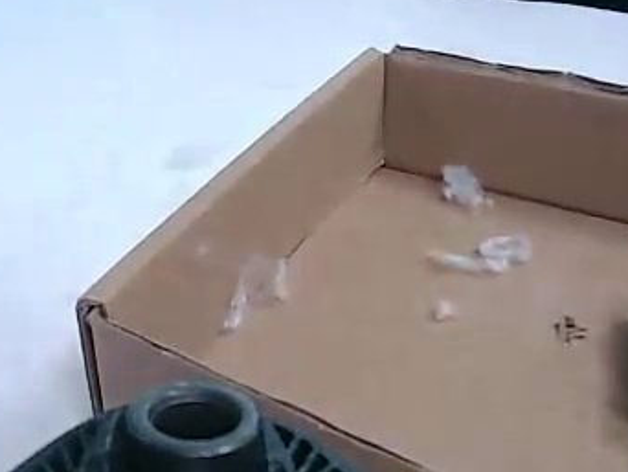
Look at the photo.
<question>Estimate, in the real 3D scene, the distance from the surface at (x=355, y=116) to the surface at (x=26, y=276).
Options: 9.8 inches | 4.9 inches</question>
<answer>4.9 inches</answer>
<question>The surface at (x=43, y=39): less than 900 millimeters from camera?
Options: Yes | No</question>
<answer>Yes</answer>
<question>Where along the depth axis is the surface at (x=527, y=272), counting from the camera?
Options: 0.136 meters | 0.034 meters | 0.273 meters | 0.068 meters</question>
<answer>0.273 meters</answer>
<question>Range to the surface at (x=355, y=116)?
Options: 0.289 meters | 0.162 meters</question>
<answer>0.289 meters</answer>
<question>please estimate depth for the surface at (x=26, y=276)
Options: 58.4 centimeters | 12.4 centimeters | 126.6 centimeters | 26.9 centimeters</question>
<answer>26.9 centimeters</answer>
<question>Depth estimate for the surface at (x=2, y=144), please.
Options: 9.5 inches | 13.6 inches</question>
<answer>13.6 inches</answer>
